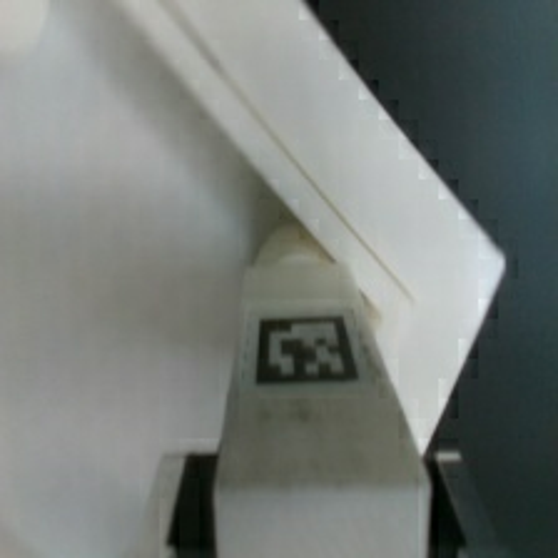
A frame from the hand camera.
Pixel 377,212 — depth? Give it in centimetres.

11.6

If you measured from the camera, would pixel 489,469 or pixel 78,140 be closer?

pixel 78,140

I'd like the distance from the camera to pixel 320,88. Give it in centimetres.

11.1

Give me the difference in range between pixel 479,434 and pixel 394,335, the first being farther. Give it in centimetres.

3.7

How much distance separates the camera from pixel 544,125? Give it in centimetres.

14.1

